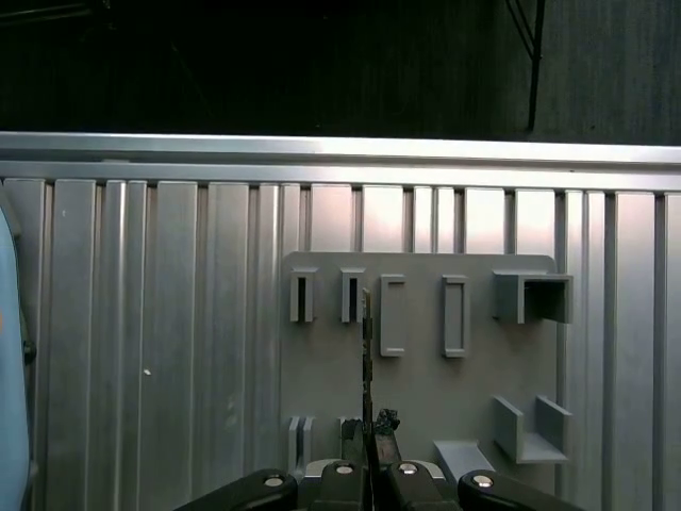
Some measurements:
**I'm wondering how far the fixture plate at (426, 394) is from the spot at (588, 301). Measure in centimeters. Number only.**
14.7

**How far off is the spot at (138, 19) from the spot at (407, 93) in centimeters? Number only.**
76.3

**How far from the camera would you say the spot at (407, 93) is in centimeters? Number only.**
115.2

